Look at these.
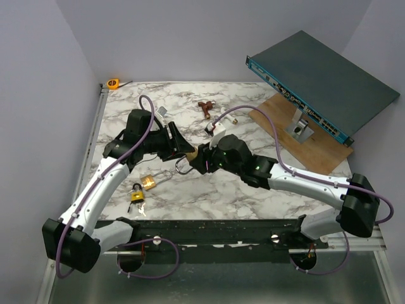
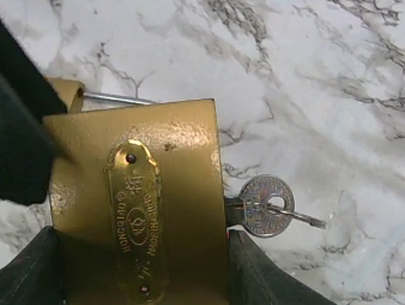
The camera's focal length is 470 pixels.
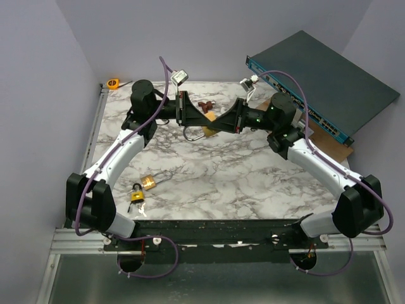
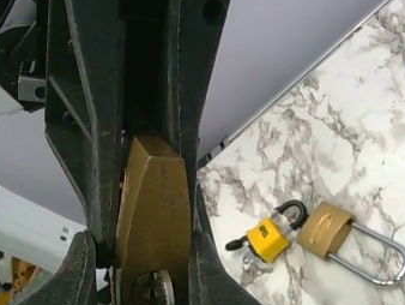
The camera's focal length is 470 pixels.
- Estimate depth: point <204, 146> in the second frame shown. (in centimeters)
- 13.5 centimetres
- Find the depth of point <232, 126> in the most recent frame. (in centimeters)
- 80.8 centimetres
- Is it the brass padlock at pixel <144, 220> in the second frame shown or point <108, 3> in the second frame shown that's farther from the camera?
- Point <108, 3> in the second frame shown
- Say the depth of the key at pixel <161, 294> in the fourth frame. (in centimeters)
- 11.9 centimetres
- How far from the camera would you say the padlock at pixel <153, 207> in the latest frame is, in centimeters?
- 11.8 centimetres
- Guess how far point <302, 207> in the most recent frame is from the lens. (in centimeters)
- 55.0 centimetres
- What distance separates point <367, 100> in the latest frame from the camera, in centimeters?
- 59.0 centimetres
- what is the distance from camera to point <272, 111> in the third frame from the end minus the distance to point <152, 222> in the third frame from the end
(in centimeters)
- 20.6 centimetres
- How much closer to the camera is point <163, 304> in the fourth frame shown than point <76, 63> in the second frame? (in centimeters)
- 27.7 centimetres
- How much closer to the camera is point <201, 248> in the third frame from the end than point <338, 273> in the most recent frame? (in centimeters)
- 35.2 centimetres
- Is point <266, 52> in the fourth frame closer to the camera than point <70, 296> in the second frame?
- No
